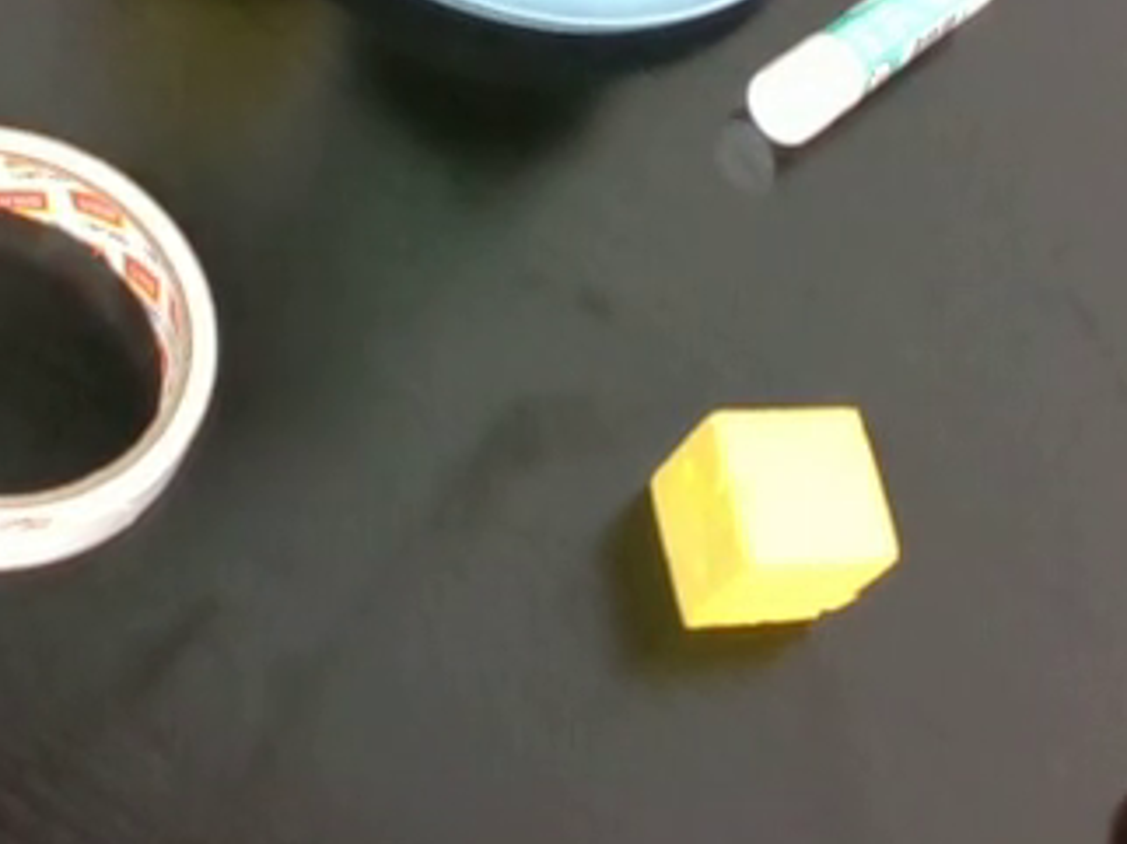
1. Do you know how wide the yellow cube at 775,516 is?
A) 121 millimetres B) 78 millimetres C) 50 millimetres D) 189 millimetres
C
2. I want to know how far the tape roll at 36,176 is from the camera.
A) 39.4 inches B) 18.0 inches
B
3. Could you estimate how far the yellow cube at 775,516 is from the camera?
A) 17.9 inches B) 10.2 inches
A
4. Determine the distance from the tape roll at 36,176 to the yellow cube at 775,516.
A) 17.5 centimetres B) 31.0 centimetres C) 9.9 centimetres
A
